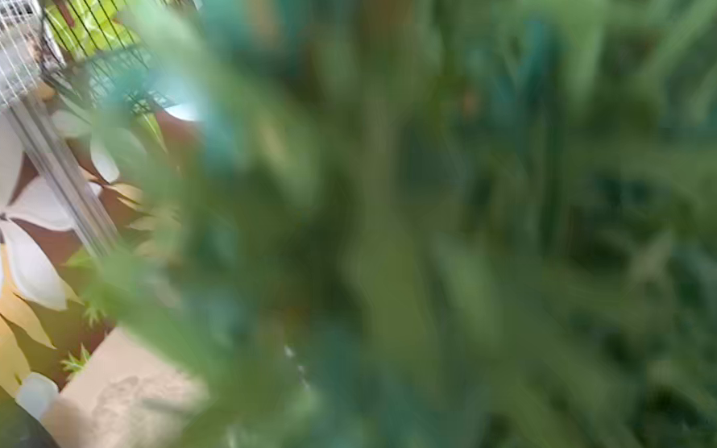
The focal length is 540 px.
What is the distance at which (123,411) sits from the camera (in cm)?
56.1

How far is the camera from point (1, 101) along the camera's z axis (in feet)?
1.60

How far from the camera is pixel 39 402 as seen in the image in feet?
2.13

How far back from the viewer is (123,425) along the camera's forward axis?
53.7cm

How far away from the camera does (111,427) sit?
541 millimetres

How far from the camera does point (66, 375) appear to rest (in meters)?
0.70

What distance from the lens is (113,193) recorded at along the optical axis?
72.9 cm

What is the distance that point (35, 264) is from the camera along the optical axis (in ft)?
2.19
